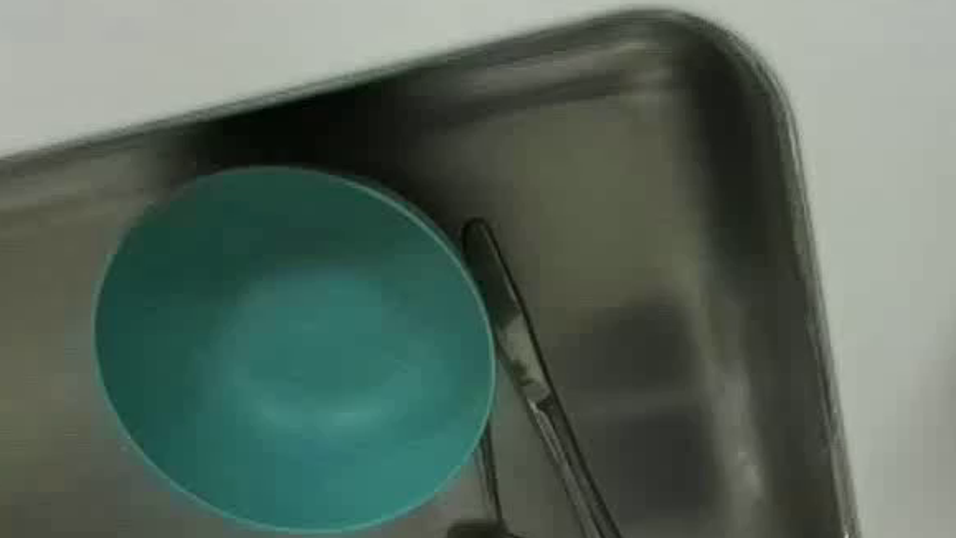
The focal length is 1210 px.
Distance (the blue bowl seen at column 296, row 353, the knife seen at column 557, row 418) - 13.2 centimetres
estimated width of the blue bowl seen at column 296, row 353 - 17.7 centimetres
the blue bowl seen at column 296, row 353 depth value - 59.2 centimetres
